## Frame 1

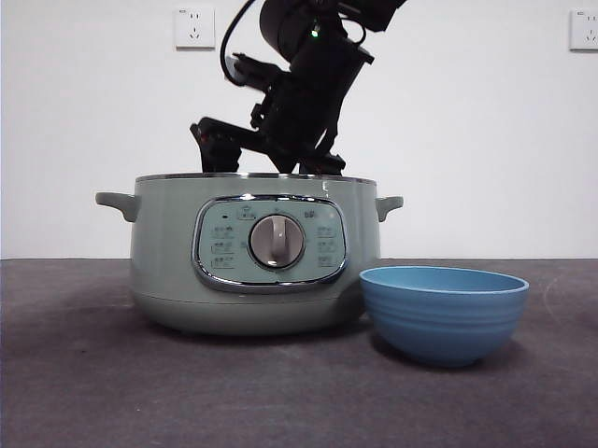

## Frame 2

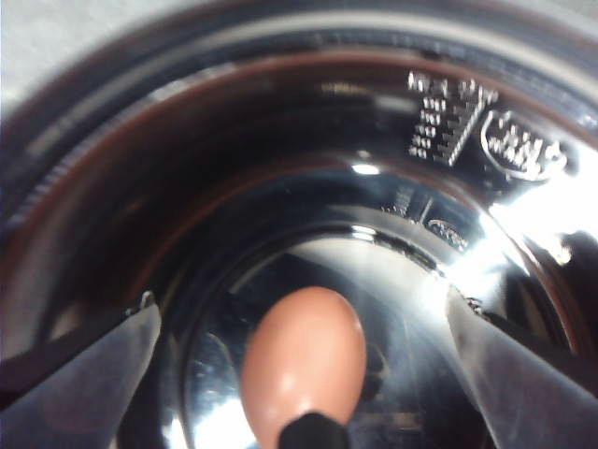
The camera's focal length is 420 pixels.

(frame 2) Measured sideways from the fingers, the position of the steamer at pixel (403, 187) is 1.5 inches right.
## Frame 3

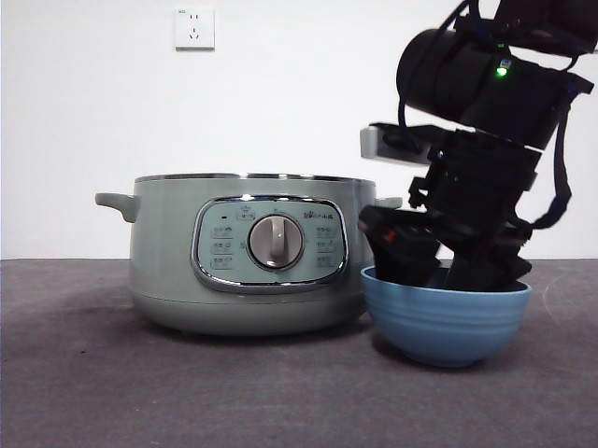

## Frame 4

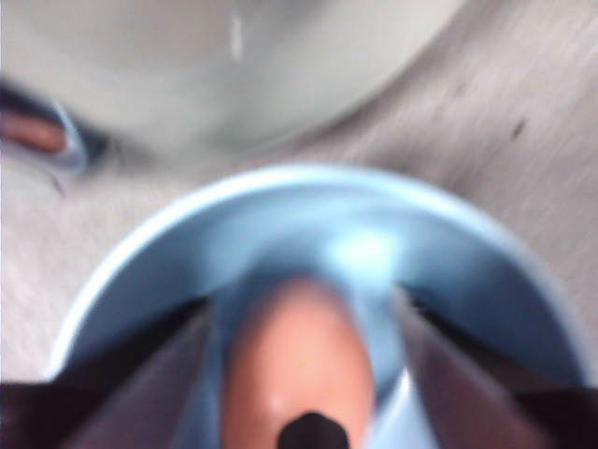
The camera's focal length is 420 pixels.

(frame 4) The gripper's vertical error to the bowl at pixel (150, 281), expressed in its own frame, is 0.8 inches up.
